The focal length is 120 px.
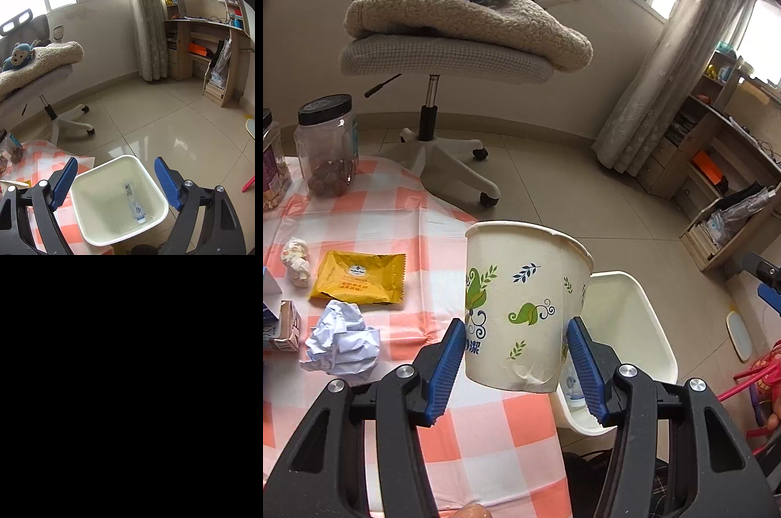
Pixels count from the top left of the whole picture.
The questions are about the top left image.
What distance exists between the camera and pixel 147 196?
408mm

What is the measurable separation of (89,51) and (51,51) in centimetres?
76.3

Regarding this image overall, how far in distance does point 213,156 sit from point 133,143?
500 millimetres

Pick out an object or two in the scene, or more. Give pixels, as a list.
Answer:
- clear bottle (134,204)

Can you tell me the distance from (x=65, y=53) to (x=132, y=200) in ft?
2.349

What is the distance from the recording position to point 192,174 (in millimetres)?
526

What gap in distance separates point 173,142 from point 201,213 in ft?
1.464

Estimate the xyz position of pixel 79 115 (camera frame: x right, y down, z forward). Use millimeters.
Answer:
(-433, -106, 1026)

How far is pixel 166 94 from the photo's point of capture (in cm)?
107.3

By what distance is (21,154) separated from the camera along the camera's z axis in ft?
1.345

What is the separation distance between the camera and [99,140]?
2.566 ft

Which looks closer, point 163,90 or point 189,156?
point 189,156

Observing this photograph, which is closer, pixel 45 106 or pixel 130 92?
pixel 45 106

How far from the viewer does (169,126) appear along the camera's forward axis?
30.90 inches

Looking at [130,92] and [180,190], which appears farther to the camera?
[130,92]

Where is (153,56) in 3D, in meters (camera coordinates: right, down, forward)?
(0.275, -0.708, 1.037)

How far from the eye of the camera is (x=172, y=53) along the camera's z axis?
1.073m

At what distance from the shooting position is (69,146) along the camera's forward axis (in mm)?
772
